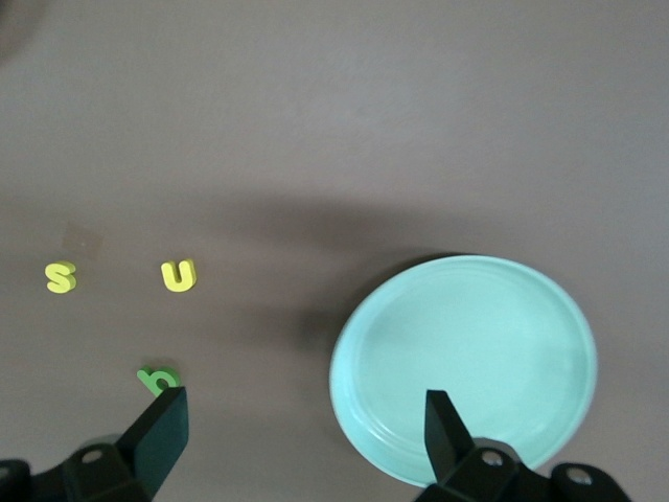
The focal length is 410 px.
How far does the hand have to reach forward to get level with the blue plate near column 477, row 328? Give it in centimetres.
around 15.3 centimeters
lateral delta fingertips to the blue plate
Give it in centimetres.
right: 12.3 centimeters
